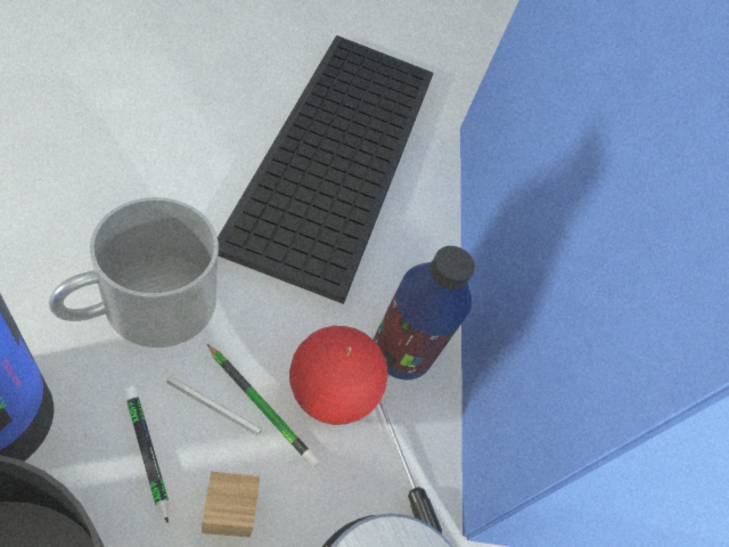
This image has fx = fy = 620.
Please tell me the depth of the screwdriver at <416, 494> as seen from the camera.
47.2 centimeters
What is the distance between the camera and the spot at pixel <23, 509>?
41.9 centimeters
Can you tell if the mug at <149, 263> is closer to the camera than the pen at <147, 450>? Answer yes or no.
no
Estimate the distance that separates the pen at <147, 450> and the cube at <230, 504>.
7.9 centimeters
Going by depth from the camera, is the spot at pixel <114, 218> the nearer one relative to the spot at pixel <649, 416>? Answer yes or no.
no
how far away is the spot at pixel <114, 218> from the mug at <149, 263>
7.4 centimeters
